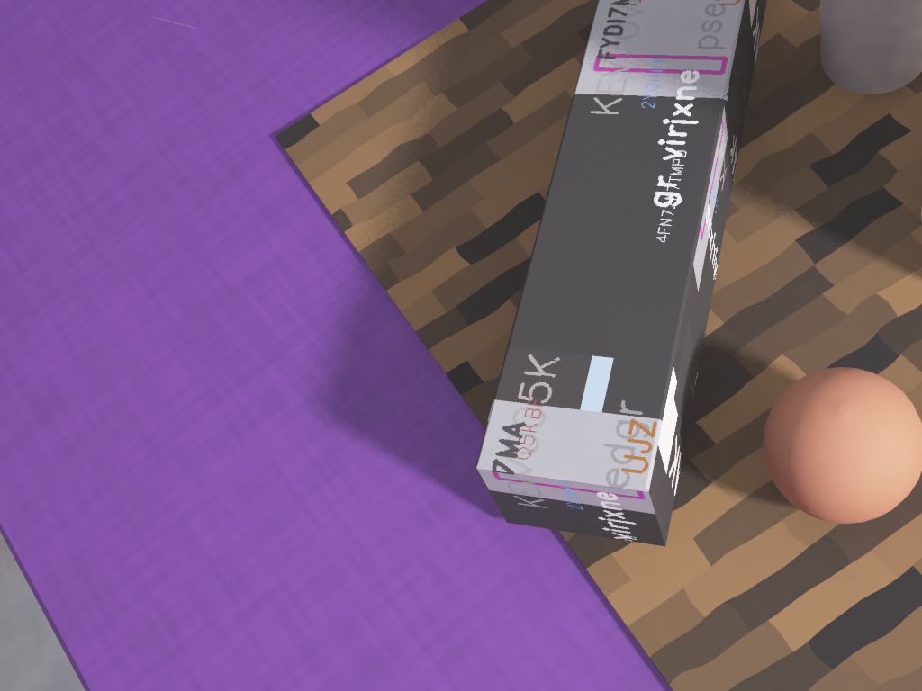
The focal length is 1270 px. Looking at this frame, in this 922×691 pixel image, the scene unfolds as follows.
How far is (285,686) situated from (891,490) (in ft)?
0.560

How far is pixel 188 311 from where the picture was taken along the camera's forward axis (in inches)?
16.87

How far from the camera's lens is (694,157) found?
1.170ft

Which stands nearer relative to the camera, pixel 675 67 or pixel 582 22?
pixel 675 67

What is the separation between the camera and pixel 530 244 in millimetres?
404

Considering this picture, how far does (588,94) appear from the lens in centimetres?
37.7

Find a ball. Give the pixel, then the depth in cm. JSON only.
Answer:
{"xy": [844, 444], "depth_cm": 30.6}

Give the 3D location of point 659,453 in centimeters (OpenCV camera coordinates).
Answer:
(5.0, 2.7, 32.0)

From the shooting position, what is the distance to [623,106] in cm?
37.2

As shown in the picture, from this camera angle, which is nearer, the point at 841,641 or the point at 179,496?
the point at 841,641

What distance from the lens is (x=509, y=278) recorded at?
1.312 feet

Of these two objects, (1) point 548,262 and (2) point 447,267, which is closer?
(1) point 548,262

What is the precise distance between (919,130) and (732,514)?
0.138 metres

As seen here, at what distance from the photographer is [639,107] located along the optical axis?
14.58 inches

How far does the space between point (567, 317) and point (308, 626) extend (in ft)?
0.378

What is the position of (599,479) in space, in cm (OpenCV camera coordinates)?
(3.4, 3.3, 31.6)

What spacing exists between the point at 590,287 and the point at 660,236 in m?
0.024

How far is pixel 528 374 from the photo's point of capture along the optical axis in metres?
0.335
